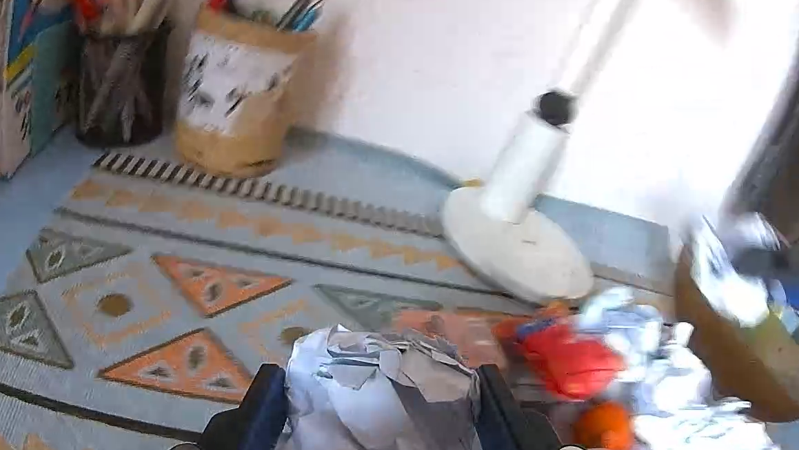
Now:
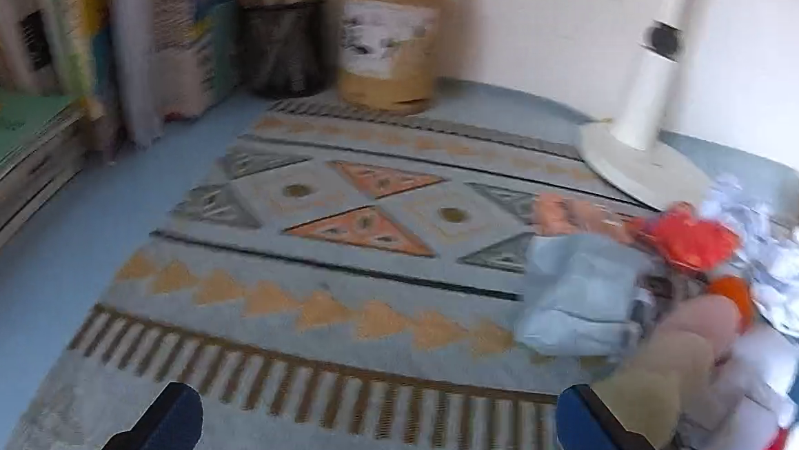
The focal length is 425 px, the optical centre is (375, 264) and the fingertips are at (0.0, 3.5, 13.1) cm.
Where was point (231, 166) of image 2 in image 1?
[42, 261]
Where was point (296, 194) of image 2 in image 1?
[115, 310]
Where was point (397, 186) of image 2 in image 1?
[233, 296]
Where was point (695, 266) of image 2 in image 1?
[576, 395]
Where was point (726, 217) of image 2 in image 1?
[611, 334]
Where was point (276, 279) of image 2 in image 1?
[97, 449]
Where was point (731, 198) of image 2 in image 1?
[614, 306]
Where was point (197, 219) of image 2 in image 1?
[3, 349]
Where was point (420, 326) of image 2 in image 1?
out of view
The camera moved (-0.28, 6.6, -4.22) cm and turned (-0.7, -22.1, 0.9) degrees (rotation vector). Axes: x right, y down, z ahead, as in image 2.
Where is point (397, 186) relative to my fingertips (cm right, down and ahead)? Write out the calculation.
Match in image 1: (233, 296)
Lens distortion: small
With the camera's turn undone = (233, 296) rotated by (0.7, 22.1, -0.9) degrees = (402, 290)
Parallax in y = 290 - 186 = 104 px
Pixels from centre = 290 - 264 = 26 px
Depth = (focal length × move down - pixels from centre × move ahead) / parallax = (425 × 6.6 - 26 × (-4.22)) / 104 = (2805 - (-109.72)) / 104 = 2914.72 / 104 = 28.0 cm
Right of the camera = (x - centre x) × depth / focal length = (397 - 375) × 28.0 / 425 = 1.4 cm
Down from the camera = (y - centre y) × depth / focal length = (186 - 264) × 28.0 / 425 = -5.1 cm
Offset = (right, down, depth) - fingertips = (1.4, -5.1, 28.0) - (0.0, 3.5, 13.1) = (1.4, -8.6, 14.9) cm
If I closed now, would that point be between the fingertips? no
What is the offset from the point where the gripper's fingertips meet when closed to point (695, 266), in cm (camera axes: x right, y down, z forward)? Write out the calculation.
Match in image 1: (576, 395)
Lens distortion: too large to triangulate
Depth ≈ 19.3 cm
Right of the camera ≈ 18.4 cm
Down from the camera ≈ 0.1 cm
Offset = (right, down, depth) - fingertips = (18.4, 0.1, 19.3) - (0.0, 3.5, 13.1) = (18.4, -3.4, 6.2) cm
If I closed now, would that point be between the fingertips? no
